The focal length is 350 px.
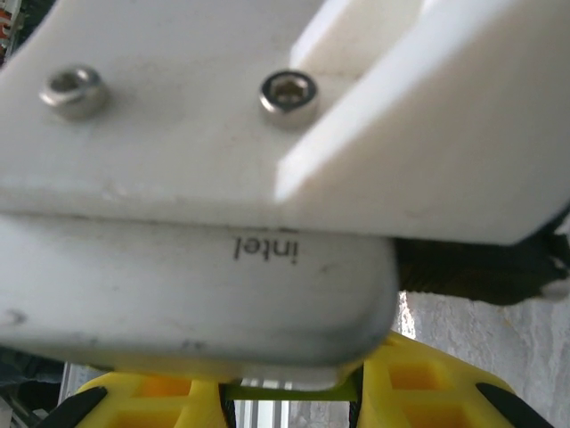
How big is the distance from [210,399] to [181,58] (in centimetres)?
5.7

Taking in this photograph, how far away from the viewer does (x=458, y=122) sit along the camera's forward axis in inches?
1.03

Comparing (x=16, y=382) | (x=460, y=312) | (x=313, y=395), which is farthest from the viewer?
(x=16, y=382)

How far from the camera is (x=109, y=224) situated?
30mm

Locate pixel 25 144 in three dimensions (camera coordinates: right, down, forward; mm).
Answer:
(-23, -6, 30)

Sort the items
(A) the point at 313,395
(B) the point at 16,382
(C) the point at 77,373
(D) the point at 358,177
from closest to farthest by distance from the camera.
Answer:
(D) the point at 358,177 → (A) the point at 313,395 → (C) the point at 77,373 → (B) the point at 16,382

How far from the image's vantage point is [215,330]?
0.027m

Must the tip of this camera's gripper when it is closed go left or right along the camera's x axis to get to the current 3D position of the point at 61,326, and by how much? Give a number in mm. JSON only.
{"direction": "left", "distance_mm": 20}

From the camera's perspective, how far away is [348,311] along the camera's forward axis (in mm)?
27

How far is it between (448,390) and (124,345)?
0.058 m

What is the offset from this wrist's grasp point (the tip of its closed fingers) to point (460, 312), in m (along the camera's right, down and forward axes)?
(0.113, 0.029, 0.133)

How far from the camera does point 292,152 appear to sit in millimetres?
28

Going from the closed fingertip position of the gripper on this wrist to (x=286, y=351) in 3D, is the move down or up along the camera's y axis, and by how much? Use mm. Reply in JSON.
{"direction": "up", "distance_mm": 25}

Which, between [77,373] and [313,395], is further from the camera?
[77,373]

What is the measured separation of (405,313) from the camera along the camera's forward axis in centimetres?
25.0

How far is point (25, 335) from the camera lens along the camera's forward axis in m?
0.029

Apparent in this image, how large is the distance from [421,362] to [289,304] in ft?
0.186

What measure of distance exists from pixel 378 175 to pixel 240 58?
0.018 metres

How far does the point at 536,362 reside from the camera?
195 millimetres

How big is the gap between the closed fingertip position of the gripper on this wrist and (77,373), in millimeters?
712

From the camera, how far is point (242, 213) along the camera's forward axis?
0.028 meters

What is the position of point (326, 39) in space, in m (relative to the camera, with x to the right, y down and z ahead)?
(0.004, -0.016, 0.031)

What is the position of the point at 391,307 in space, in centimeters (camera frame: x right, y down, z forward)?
(0.9, 0.8, 2.9)

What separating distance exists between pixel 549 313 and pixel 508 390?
0.176 meters

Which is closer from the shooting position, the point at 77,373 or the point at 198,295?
the point at 198,295
